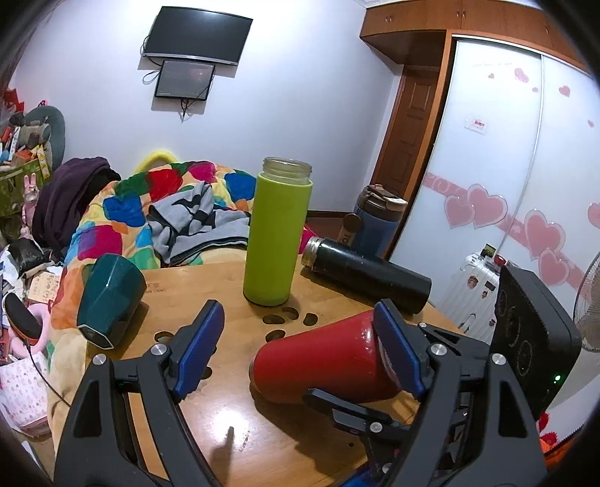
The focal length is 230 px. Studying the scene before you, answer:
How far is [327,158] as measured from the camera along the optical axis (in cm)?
222.0

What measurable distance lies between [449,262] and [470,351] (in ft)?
4.591

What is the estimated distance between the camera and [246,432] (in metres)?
0.142

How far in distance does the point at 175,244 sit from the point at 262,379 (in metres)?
0.510

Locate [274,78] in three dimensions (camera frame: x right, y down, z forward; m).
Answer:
(-0.211, -1.347, 1.533)

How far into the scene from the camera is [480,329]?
0.690 m

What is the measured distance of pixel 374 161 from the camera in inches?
99.20

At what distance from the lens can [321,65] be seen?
64.32 inches

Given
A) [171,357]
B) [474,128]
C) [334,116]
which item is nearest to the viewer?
[171,357]

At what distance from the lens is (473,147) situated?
3.408 feet

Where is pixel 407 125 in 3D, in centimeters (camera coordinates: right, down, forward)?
(116.2, -126.9, 207.1)

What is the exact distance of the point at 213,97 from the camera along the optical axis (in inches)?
55.30

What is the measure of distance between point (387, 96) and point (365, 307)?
270.5 cm

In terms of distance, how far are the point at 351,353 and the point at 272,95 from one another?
1.989 meters

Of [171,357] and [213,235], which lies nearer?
[171,357]

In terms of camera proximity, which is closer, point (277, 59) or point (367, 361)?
point (367, 361)

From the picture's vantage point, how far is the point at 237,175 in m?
0.961
